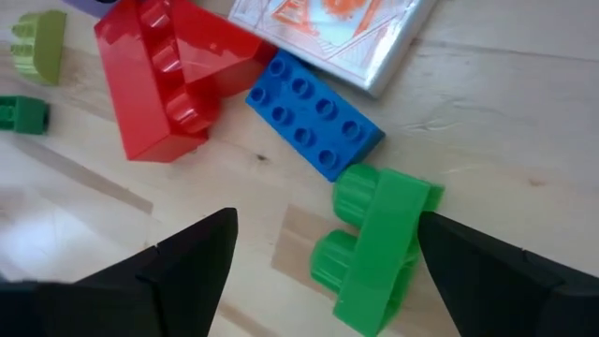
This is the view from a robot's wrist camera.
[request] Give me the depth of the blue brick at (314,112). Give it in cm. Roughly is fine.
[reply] 14 centimetres
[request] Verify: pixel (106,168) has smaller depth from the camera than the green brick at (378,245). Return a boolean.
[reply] false
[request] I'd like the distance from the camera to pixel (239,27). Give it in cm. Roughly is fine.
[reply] 15 centimetres
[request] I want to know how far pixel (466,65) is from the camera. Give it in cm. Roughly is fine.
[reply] 13 centimetres
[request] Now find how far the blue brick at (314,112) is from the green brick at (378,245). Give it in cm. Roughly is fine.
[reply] 6 centimetres
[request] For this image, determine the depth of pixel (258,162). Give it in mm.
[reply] 176 millimetres
